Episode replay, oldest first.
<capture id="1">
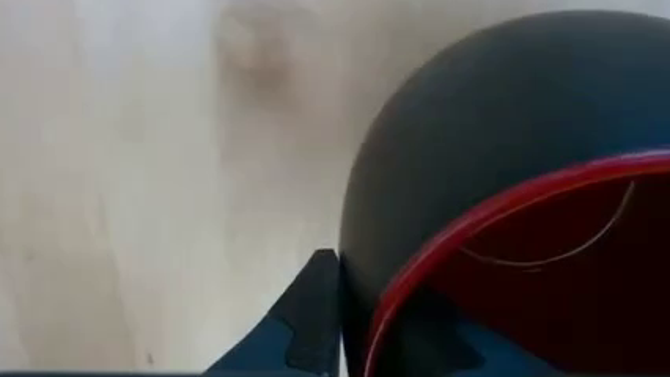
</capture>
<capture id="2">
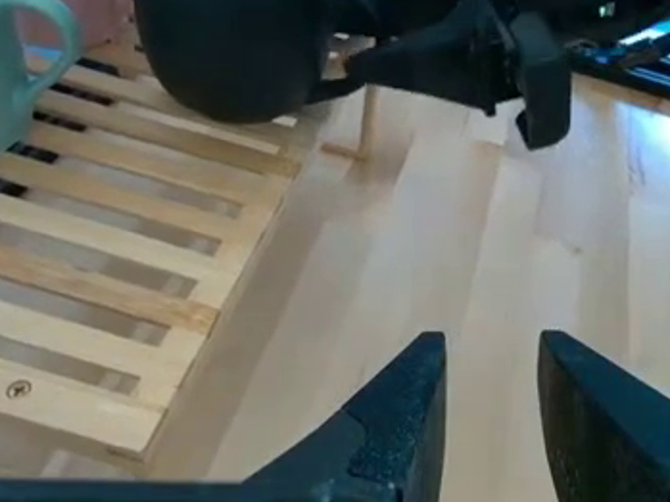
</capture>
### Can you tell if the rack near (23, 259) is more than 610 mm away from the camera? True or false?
False

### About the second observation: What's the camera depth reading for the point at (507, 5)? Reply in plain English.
Looks like 299 mm.

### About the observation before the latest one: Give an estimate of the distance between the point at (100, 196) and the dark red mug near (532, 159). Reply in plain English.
Best guess: 164 mm.

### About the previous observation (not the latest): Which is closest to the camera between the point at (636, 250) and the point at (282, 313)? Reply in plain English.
The point at (282, 313) is nearer the lens.

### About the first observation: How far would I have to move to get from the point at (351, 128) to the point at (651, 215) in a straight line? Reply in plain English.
Around 95 mm.

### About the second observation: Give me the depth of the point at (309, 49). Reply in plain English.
That's 337 mm.

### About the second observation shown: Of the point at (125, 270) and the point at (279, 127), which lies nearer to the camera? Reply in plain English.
The point at (125, 270) is closer.

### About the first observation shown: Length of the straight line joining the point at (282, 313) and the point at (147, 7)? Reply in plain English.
Straight line: 132 mm.

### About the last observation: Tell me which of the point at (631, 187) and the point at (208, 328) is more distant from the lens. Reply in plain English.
My answer is the point at (631, 187).

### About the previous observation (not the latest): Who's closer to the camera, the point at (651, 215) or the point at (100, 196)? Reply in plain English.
Closer: the point at (651, 215)

